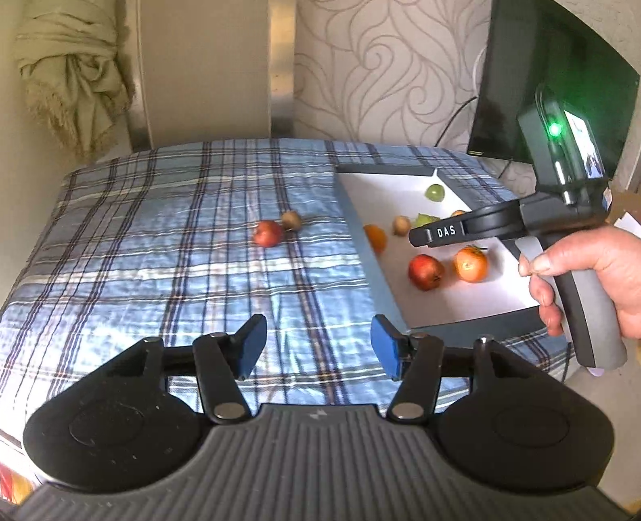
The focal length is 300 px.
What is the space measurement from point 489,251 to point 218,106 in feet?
1.912

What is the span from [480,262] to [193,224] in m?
0.342

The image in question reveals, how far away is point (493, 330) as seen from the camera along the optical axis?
0.709ft

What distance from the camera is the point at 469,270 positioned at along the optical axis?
27.7 cm

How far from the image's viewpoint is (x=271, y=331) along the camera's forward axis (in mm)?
240

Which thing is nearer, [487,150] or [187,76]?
[187,76]

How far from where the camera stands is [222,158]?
496 mm

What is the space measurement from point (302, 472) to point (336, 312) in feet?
0.704

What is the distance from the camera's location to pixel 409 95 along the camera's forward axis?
0.651 m

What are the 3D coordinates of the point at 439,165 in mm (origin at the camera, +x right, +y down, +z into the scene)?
(240, -190, 554)

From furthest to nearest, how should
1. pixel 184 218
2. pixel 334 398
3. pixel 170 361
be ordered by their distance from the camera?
pixel 184 218 > pixel 334 398 > pixel 170 361

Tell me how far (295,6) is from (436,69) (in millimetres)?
385

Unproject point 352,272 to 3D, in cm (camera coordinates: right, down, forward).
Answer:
(3.3, 1.2, 31.1)

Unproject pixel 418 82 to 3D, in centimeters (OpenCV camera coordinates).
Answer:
(24.5, -44.1, 63.0)

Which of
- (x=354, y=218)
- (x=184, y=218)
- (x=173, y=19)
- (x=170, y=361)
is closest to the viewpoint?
(x=170, y=361)

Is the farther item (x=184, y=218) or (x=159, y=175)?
(x=159, y=175)

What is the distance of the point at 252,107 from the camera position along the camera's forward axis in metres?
0.580

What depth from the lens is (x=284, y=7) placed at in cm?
43.3

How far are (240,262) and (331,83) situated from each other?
0.521m

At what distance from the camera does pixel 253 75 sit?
1.750 ft

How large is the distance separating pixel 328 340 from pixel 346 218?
0.182 metres

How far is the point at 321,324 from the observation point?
0.816ft
